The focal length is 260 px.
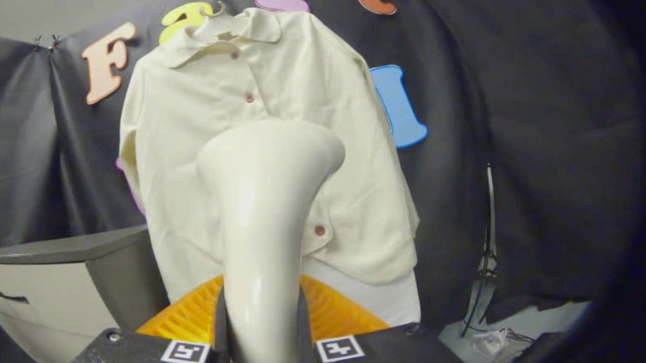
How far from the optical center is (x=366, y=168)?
0.398m

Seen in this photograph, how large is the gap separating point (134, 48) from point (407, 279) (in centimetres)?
107.2

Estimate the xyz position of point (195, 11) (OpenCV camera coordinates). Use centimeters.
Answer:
(-41.0, -69.5, 65.7)

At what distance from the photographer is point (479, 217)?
0.837m

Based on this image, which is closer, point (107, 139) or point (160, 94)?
point (160, 94)

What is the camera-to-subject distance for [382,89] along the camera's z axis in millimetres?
772

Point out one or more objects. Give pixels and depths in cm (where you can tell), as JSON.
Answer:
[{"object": "cream garment steamer", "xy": [266, 204], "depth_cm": 12.2}, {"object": "white cabinet", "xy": [50, 284]}, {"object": "cable", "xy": [487, 244]}, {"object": "cream button-up shirt", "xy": [226, 108], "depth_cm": 36.5}]

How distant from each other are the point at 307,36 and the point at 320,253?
16.82 inches

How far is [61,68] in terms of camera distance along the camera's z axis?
54.0cm

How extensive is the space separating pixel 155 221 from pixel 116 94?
64.1 centimetres

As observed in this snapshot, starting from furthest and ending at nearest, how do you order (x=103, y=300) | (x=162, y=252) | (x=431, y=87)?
(x=431, y=87) → (x=162, y=252) → (x=103, y=300)

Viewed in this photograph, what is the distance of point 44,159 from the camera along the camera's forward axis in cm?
47.1

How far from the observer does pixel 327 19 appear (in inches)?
29.82

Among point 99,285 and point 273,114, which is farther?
point 273,114

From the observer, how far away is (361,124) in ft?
1.334

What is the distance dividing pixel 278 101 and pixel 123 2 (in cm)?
156.0

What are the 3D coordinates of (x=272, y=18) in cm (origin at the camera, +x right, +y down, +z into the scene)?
(-7.8, -35.8, 40.7)

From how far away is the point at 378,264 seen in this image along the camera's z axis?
37.6 cm
